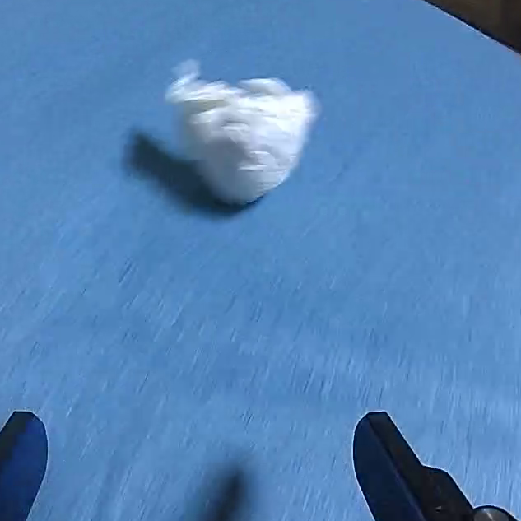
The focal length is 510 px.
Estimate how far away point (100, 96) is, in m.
0.246
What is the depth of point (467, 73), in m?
0.339
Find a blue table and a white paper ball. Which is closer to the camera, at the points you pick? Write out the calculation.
Blue table: at (486, 300), depth: about 21.1 cm
White paper ball: at (243, 131), depth: about 18.5 cm
Depths: 18.5 < 21.1
Closer: white paper ball
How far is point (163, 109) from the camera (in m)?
0.246
